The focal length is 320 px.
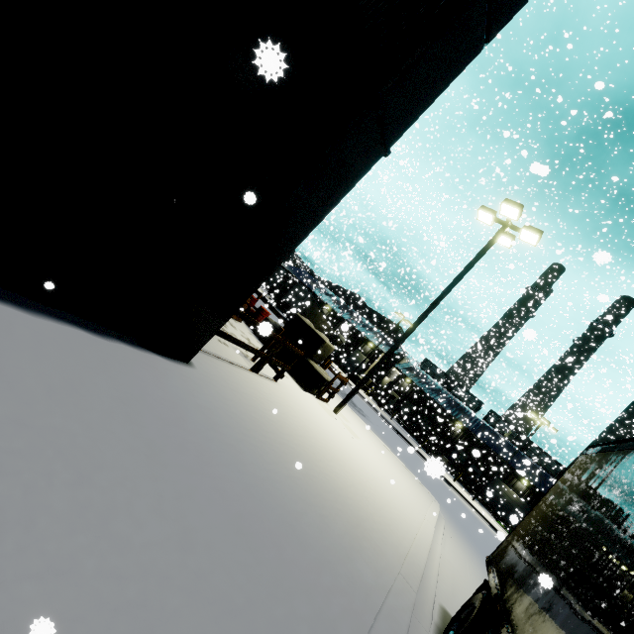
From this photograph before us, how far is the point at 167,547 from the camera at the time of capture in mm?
2289

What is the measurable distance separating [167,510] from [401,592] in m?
3.70

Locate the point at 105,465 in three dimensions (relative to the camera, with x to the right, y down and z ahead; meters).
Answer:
(-1.63, 1.14, 2.45)

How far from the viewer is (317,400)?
37.2ft

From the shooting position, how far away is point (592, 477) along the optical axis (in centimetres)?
446

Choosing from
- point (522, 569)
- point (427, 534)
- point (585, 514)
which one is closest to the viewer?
point (585, 514)

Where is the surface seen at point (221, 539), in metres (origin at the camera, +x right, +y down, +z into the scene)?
(-0.82, 1.92, 2.73)

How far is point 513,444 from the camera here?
146ft

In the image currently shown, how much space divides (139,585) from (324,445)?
5.80m

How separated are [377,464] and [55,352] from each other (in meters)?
9.64

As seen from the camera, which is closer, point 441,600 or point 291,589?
point 291,589

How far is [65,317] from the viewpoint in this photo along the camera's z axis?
3.66 meters

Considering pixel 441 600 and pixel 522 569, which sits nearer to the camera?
pixel 522 569

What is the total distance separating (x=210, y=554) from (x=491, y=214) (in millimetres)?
13618

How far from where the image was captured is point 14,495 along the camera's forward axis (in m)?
1.82

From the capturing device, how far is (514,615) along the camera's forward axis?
3320mm

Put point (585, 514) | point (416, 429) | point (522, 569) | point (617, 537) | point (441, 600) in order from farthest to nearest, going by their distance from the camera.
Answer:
1. point (416, 429)
2. point (441, 600)
3. point (522, 569)
4. point (585, 514)
5. point (617, 537)

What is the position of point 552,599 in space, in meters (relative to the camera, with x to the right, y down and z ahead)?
(2.18, 2.63, 2.94)

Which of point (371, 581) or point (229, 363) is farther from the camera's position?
point (229, 363)

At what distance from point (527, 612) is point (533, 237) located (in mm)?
11759

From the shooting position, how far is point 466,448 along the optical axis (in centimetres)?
4375

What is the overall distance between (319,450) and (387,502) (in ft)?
7.79

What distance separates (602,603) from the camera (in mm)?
2328
